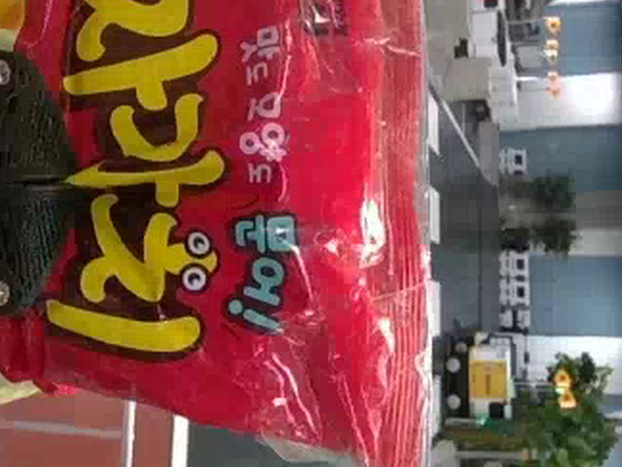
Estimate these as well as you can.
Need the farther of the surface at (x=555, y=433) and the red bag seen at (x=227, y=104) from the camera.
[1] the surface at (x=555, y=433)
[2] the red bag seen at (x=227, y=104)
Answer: 1
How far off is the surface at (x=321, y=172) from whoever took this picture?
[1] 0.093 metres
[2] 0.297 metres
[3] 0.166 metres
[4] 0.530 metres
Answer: 3
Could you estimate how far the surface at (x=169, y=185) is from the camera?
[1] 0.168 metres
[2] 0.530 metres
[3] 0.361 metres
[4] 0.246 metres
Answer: 1
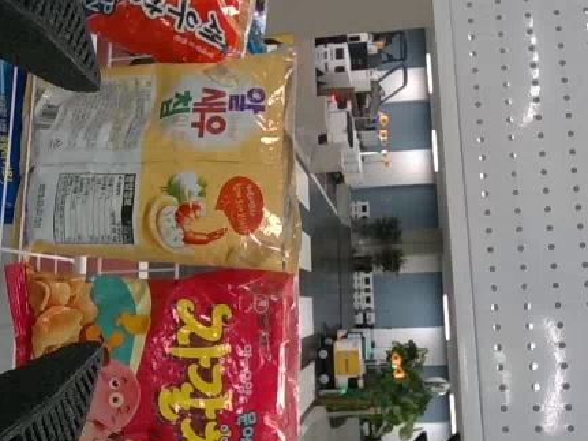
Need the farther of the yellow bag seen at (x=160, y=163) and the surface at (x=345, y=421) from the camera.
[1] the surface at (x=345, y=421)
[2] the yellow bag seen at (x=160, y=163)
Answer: 1
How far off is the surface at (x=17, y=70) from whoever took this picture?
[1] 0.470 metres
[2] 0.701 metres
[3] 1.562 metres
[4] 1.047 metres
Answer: 1
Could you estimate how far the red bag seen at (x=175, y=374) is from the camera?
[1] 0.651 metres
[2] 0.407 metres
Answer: 2
